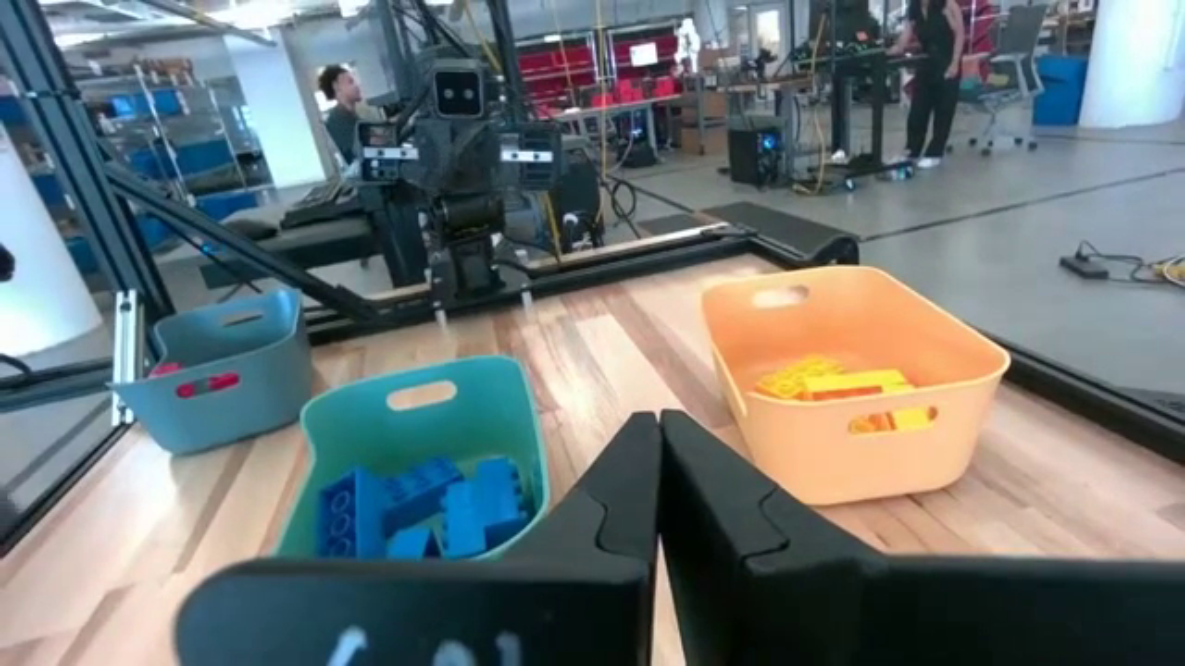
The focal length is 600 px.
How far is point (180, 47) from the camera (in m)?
4.045
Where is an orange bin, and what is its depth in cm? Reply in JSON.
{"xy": [837, 313], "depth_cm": 48.9}
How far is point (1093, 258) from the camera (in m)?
2.836
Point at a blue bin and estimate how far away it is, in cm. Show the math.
Location: (1060, 67)
Edge pixels: (1057, 124), (1062, 56)
Span in the image = sqrt((1062 - 1057)^2 + (124 - 56)^2) = 68 px
Actual span: about 52.6 cm
Depth = focal length * actual span / span in the image = 600 * 52.6 / 68 = 464.1 cm
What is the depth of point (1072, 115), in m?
4.895
